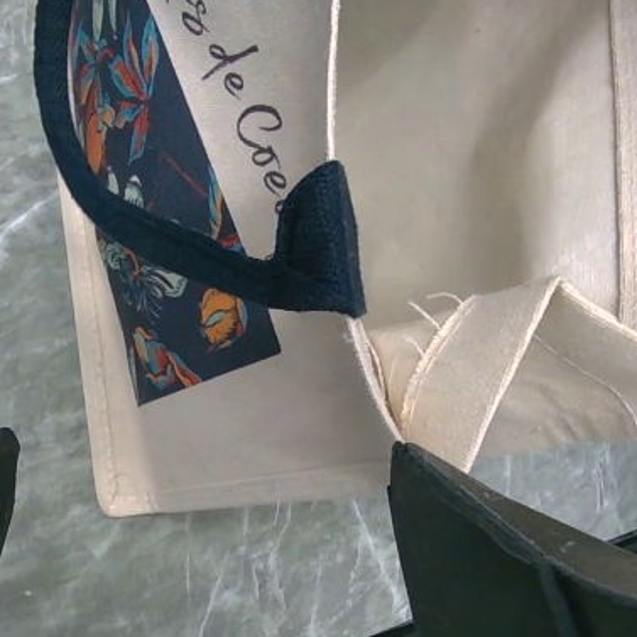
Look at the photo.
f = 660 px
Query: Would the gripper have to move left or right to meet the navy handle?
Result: Right
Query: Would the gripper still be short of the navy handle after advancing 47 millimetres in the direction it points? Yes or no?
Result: No
